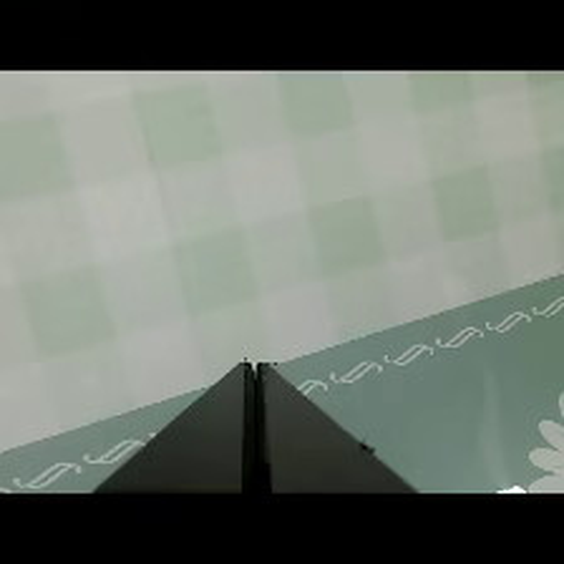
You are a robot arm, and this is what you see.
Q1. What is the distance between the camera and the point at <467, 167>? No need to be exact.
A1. Roughly 14 inches

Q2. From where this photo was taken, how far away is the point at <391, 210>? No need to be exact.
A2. Roughly 14 inches

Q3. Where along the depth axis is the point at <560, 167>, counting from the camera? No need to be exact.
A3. Roughly 15 inches

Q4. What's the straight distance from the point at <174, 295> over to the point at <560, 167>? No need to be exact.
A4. Roughly 10 inches

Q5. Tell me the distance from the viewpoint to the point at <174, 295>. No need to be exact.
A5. Roughly 12 inches

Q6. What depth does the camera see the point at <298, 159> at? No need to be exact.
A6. Roughly 13 inches

